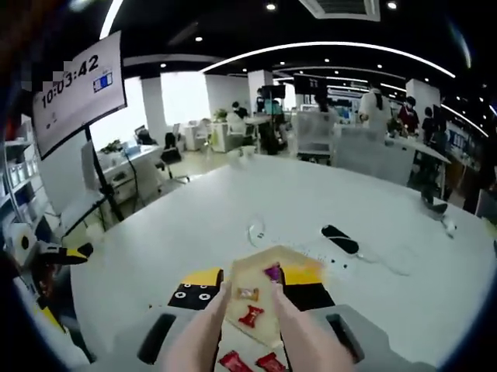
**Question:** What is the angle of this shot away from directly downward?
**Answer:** About 63 deg

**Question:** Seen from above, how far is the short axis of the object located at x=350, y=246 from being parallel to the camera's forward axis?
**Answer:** About 65 deg

